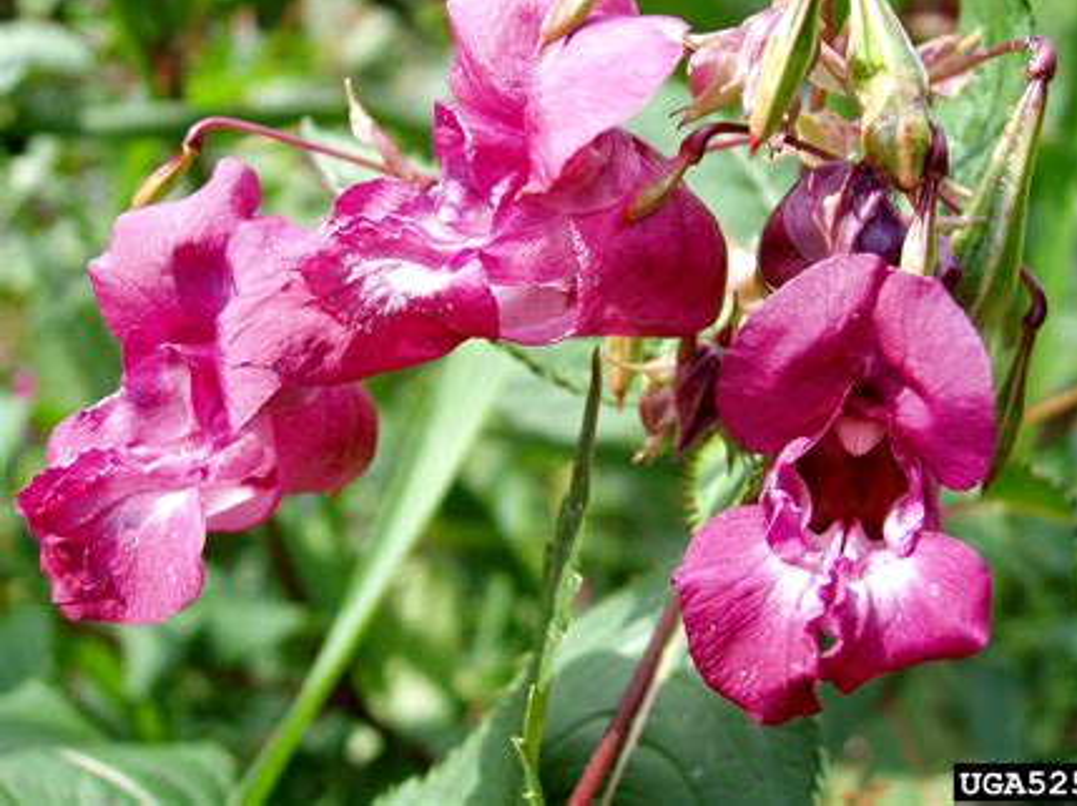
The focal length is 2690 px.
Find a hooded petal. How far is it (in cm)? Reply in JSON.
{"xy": [867, 357], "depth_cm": 21.2}
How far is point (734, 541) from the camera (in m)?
0.208
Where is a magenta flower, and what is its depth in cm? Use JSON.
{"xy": [510, 197], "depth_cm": 22.0}
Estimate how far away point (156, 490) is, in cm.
22.8
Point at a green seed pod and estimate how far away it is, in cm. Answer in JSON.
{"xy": [1002, 209], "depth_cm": 21.4}
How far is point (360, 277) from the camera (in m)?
0.216
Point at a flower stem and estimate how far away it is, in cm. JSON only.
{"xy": [277, 136], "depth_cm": 24.4}
